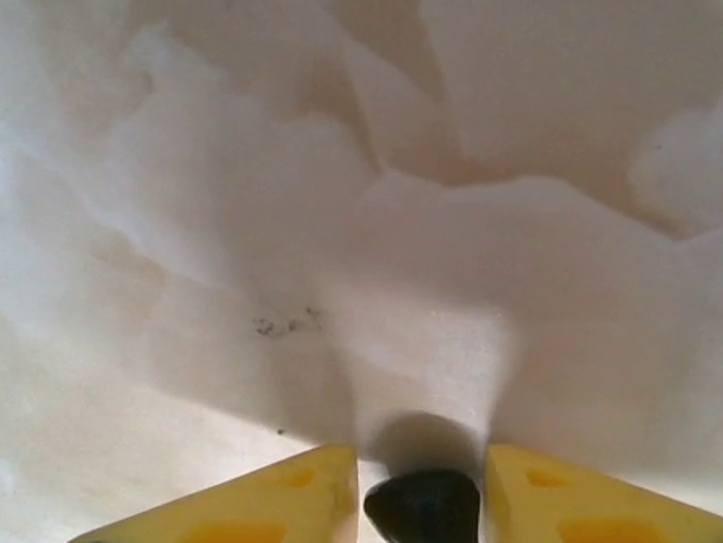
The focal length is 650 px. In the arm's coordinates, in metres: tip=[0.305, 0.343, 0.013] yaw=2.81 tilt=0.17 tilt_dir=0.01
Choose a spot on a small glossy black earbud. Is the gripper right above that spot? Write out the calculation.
Small glossy black earbud: at (428, 520)
Where the gripper would land: (422, 475)
Gap right in the image ~ 0.002 m
Gap up in the image ~ -0.003 m
Image right, in the arm's axes = (cos(yaw), sin(yaw)) = (cos(2.81), sin(2.81)) = (-0.946, 0.326)
Image up, in the arm's axes = (-sin(yaw), cos(yaw)) = (-0.326, -0.946)
Move = gap right * image right + gap up * image up = 0.002 * (-0.946, 0.326) + (-0.003) * (-0.326, -0.946) = (-0.001, 0.003) m
Target = tip + move = (0.305, 0.343) + (-0.001, 0.003) = (0.304, 0.346) m
Distance to move = sqrt((-0.001)**2 + 0.003**2) = 0.003 m
Lined up (within 0.02 m)? 0.003 < 0.02, so yes
